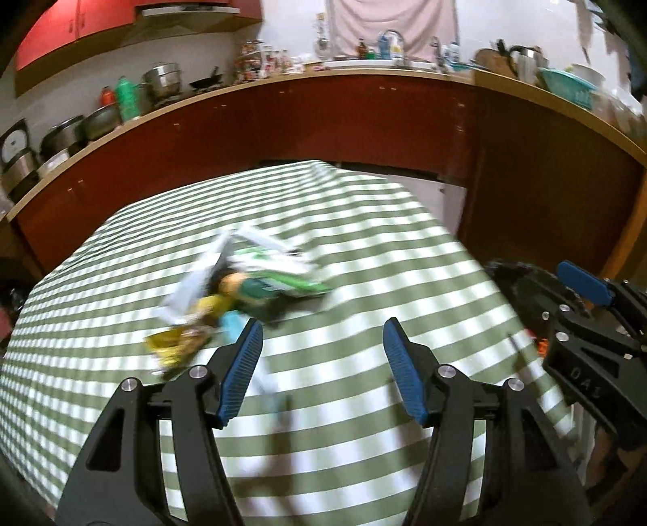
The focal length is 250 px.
(1) Compared with the striped tablecloth at (364,465), is the point at (241,108) farther from the camera? (Y/N)
Solution: Y
(2) dist the point at (197,353) to the point at (227,178) in inches? Digits only.
Solution: 15.6
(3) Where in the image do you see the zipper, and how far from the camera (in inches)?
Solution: can't see any zipper
